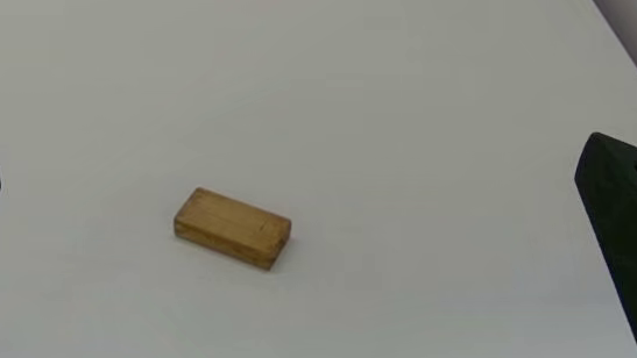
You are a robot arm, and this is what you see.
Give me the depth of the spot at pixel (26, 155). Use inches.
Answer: 19.2 in.
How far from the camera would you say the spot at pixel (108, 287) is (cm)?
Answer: 41.0 cm.
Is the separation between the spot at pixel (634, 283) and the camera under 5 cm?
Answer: No.
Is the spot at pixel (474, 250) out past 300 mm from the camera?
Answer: Yes.
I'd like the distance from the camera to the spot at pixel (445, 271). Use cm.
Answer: 44.3 cm.
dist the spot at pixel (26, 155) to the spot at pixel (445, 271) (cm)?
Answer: 28.1 cm.
